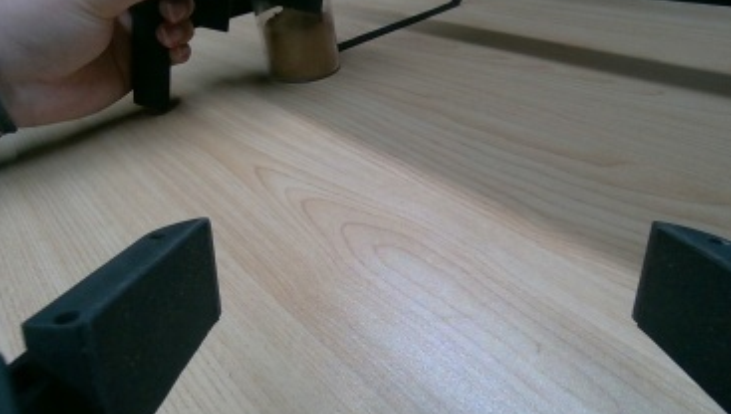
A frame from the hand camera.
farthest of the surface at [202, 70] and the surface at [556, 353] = surface at [202, 70]
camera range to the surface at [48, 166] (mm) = 307
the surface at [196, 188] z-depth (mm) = 272
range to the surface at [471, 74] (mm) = 384
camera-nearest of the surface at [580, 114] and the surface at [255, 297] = surface at [255, 297]
